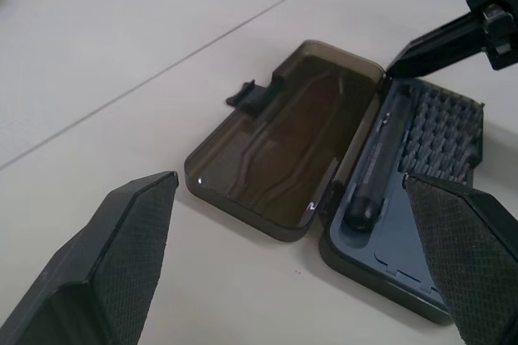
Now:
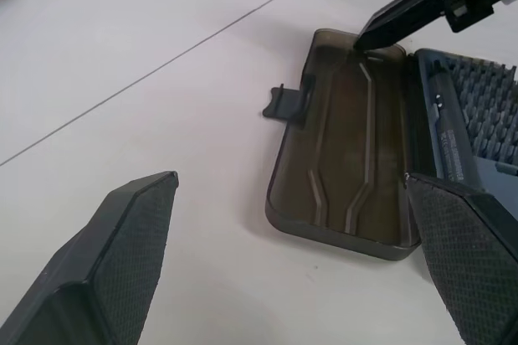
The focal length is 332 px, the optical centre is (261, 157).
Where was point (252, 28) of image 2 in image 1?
[250, 39]
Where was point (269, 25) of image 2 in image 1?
[267, 35]
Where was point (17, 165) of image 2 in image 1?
[20, 179]
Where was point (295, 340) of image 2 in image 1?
out of view
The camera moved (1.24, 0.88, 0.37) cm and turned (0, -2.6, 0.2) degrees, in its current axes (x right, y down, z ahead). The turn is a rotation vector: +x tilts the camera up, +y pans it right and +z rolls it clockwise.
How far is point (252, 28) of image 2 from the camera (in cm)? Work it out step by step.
In image 1: (250, 39)
Lens distortion: small
Without the rotation = (250, 39) rotated by (0, 2.6, -0.2) degrees = (265, 39)
Disparity in x = 265 − 252 = 13 px
Pixels from centre = 265 − 261 = 4 px
Depth = (focal length × move right − pixels from centre × move ahead) / disparity = (332 × 1.24 − 4 × 0.37) / 13 = (411.68 − 1.48) / 13 = 410.2 / 13 = 31.6 cm
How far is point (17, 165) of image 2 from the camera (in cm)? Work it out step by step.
In image 1: (20, 179)
Lens distortion: too large to triangulate
Depth by eye ≈ 19.6 cm
